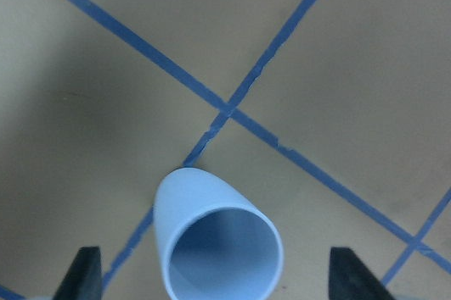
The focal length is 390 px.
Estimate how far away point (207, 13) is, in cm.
31.6
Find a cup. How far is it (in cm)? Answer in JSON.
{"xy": [219, 247], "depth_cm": 31.2}
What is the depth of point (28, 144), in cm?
31.2
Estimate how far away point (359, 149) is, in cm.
36.5
